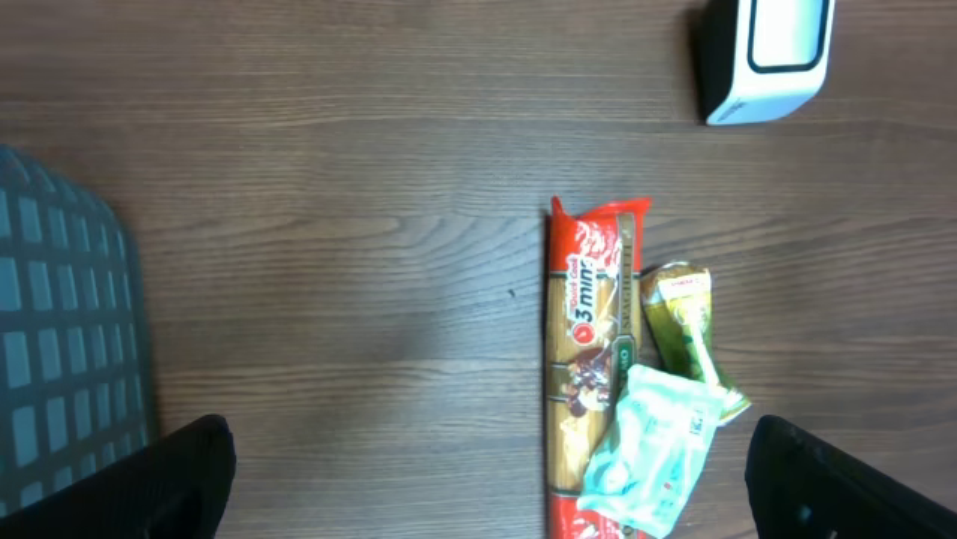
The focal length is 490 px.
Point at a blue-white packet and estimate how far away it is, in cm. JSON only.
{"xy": [646, 463], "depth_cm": 37.8}
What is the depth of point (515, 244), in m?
0.437
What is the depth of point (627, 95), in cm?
46.1
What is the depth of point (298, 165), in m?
0.418
